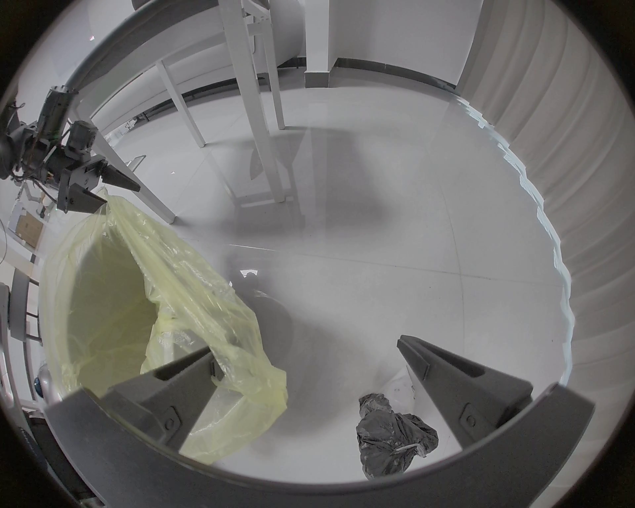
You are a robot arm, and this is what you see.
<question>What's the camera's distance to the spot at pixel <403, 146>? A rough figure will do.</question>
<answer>I'd say 0.51 metres.</answer>
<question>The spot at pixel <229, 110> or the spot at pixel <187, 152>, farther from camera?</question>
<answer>The spot at pixel <229, 110>, it's more distant.</answer>
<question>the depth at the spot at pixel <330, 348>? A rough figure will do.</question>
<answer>0.29 metres, roughly.</answer>
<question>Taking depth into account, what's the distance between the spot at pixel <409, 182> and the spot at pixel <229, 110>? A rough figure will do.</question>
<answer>roughly 0.96 metres</answer>
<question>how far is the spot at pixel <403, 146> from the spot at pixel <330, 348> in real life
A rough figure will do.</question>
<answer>I'd say 0.66 metres.</answer>
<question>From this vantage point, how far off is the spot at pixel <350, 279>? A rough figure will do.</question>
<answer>It's 0.33 metres away.</answer>
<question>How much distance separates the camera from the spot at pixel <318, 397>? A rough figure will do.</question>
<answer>Its depth is about 0.25 metres.</answer>
